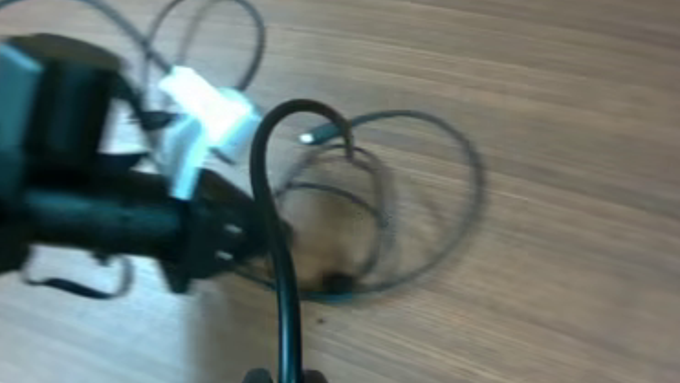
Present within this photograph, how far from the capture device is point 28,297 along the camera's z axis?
50.9cm

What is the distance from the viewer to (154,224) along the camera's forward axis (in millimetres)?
357

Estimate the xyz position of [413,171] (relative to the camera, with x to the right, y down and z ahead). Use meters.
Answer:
(0.057, -0.016, 0.478)

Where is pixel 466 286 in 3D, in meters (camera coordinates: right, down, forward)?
(0.091, 0.069, 0.444)

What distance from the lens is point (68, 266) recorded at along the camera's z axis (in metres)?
0.51

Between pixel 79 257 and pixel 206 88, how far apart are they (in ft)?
0.76

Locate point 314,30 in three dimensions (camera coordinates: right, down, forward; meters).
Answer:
(-0.024, -0.146, 0.536)

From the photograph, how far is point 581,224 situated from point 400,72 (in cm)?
18.5

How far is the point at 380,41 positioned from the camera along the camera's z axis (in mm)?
520

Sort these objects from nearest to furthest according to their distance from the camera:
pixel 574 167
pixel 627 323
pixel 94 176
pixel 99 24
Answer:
pixel 94 176, pixel 627 323, pixel 574 167, pixel 99 24

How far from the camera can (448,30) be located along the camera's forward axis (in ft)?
1.67

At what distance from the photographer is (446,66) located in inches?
19.70

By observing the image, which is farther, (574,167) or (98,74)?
(574,167)

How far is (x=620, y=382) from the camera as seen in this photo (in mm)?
408

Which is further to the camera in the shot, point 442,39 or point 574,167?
point 442,39

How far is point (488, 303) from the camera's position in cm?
43.7

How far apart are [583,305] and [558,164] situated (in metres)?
0.10

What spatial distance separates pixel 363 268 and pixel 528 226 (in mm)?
125

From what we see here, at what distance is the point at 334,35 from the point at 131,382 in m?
0.34

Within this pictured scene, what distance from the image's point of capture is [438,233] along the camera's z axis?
1.506ft

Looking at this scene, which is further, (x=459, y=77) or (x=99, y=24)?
(x=99, y=24)

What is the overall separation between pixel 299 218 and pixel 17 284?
0.27m

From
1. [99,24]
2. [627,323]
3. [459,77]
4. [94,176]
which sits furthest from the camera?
[99,24]
